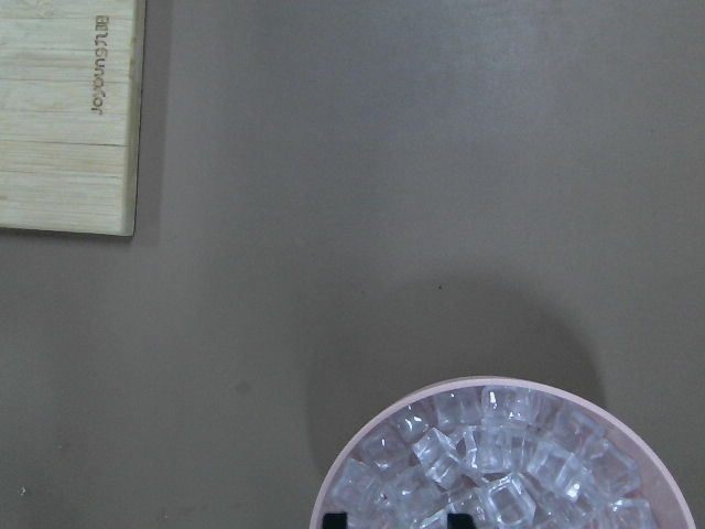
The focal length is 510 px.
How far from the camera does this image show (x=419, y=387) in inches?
14.26

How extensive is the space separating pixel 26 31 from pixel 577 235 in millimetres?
423

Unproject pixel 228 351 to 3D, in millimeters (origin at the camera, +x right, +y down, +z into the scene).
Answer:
(-93, 66, 379)

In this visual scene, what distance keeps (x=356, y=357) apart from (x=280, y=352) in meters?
0.056

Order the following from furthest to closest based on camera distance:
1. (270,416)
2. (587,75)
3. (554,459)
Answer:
(270,416) > (587,75) > (554,459)

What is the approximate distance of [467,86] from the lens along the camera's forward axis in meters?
0.352

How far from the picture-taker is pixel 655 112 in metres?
0.337

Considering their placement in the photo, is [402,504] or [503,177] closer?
[402,504]

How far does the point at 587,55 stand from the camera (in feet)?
1.120

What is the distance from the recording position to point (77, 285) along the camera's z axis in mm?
392

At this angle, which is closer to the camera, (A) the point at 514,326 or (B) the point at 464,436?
(B) the point at 464,436

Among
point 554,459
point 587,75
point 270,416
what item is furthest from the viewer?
point 270,416

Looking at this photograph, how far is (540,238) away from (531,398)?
121 mm

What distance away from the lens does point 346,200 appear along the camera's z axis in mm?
364

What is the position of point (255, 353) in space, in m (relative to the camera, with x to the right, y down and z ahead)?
(-0.073, 0.067, 0.376)

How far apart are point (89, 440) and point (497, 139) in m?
0.379

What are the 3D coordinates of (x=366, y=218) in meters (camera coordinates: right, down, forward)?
(0.009, -0.031, 0.363)

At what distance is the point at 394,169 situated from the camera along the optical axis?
35.9cm

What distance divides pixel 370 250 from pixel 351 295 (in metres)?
0.035

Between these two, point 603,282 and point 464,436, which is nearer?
point 464,436

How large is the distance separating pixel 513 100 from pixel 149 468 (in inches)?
14.96

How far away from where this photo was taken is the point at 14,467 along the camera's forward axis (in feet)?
1.325

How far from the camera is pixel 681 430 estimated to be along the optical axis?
0.342 meters
